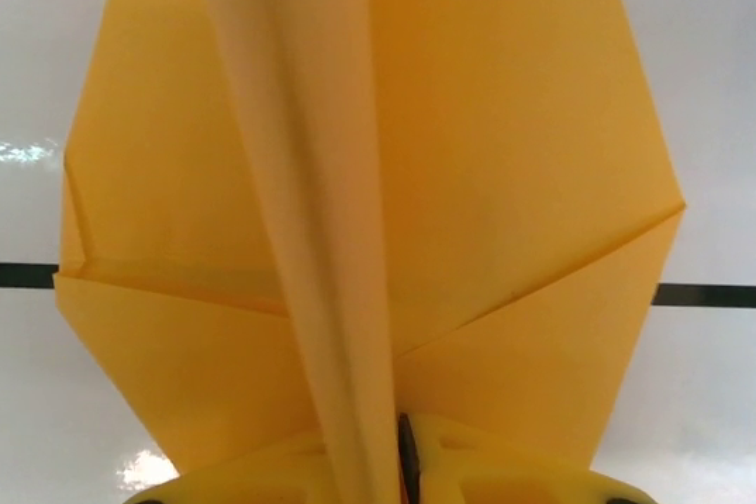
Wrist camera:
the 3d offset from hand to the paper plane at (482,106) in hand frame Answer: 0.6 inches to the right, 2.1 inches up and 0.6 inches forward.
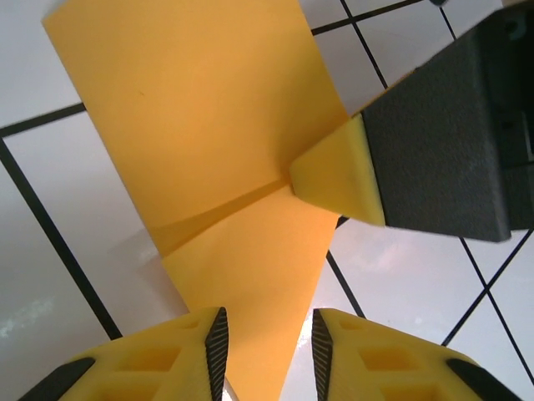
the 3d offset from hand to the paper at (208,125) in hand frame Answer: 1.1 inches to the left, 1.5 inches up and 3.2 inches forward.
